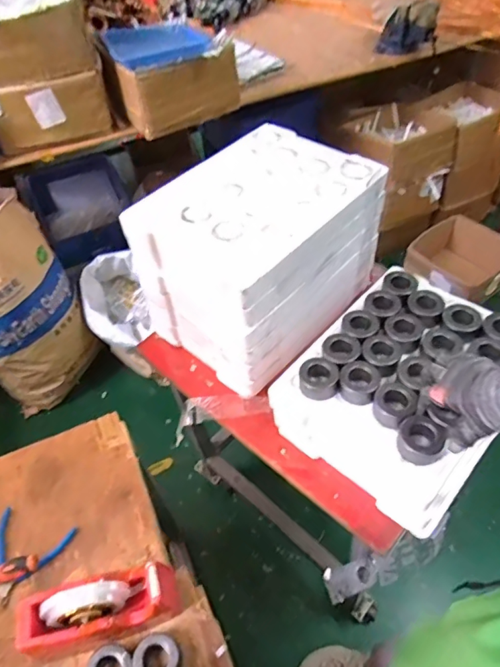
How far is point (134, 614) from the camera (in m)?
0.619
